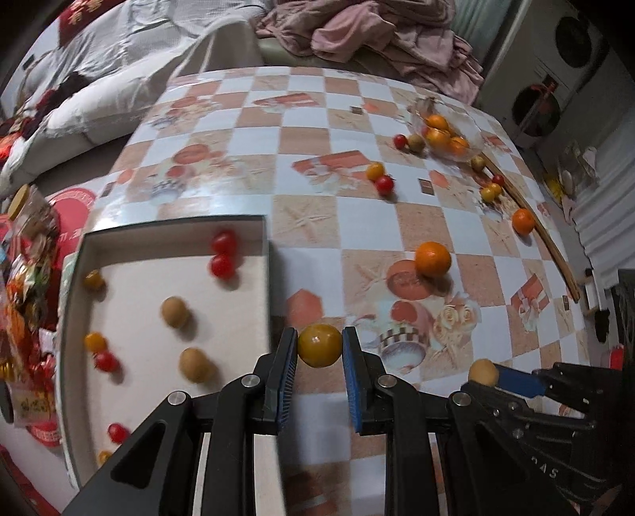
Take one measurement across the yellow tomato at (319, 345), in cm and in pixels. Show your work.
Actual size ≈ 2.2 cm
Edges: (319, 323), (319, 368)
Apparent size = 368 − 323 = 45 px
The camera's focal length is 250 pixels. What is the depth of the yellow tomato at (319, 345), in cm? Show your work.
Distance from the camera = focal length × actual size / apparent size = 250 × 2.2 / 45 = 12.2 cm
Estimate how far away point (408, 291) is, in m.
0.220
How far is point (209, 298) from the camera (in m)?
0.192
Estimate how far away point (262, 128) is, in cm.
28.8
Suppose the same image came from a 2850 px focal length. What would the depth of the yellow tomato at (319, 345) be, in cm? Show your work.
Distance from the camera = focal length × actual size / apparent size = 2850 × 2.2 / 45 = 139.3 cm
